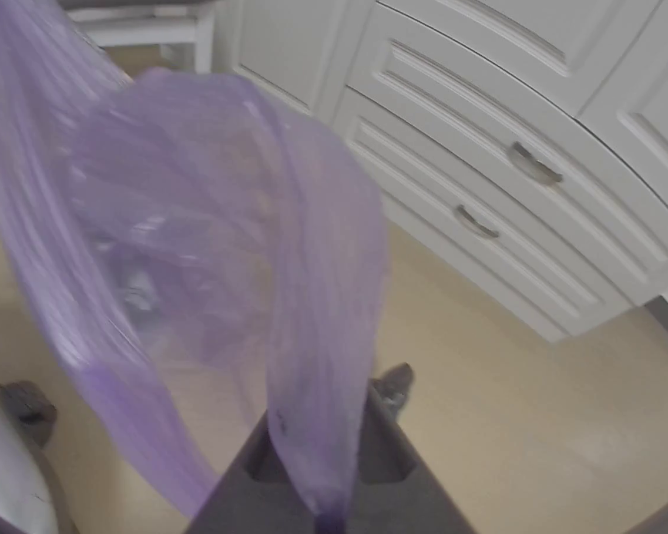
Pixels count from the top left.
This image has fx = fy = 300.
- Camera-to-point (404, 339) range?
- 62 centimeters.
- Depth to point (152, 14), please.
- 30 centimeters.
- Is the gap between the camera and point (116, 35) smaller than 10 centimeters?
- No.
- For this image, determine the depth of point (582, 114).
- 36 centimeters.
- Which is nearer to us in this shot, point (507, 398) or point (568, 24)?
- Point (568, 24).
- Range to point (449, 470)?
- 51 centimeters.
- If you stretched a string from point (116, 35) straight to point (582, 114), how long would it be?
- 73 centimeters.
